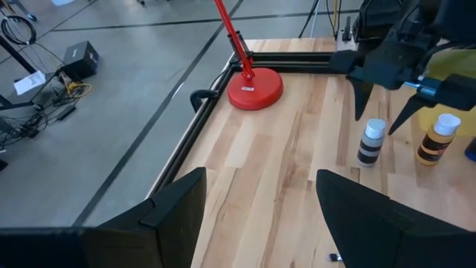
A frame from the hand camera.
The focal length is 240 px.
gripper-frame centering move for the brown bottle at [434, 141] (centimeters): 29.8 to the right and 8.2 down
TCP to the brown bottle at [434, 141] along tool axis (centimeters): 25.7
